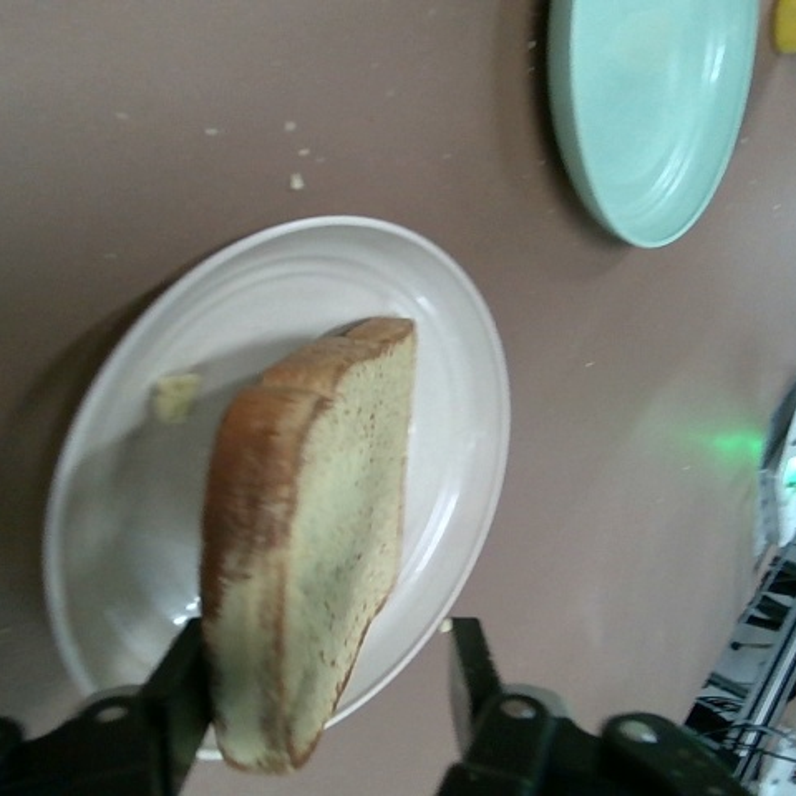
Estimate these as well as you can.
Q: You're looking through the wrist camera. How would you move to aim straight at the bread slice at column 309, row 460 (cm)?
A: Left: 0.4 centimetres; up: 5.2 centimetres.
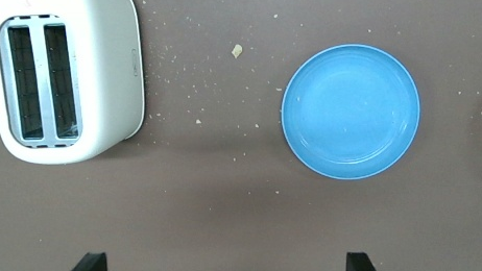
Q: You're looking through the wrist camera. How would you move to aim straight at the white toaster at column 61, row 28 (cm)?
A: Left: 21.7 centimetres; up: 12.9 centimetres.
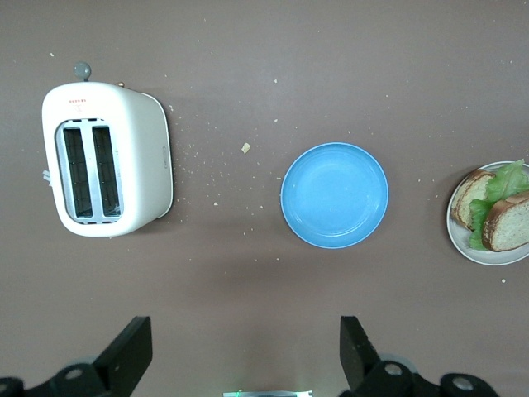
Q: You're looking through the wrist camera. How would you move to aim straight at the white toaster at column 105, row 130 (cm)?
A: Left: 22.7 centimetres; up: 14.0 centimetres.
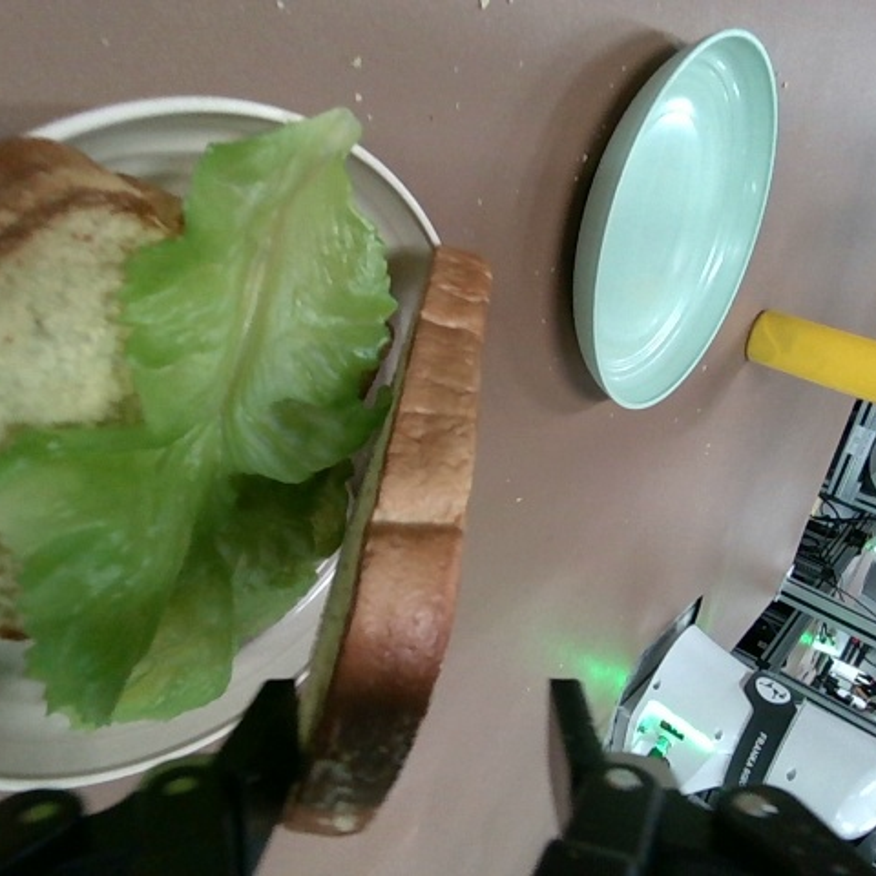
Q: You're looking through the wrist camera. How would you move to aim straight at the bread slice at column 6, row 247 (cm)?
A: Left: 7.0 centimetres; up: 10.0 centimetres.
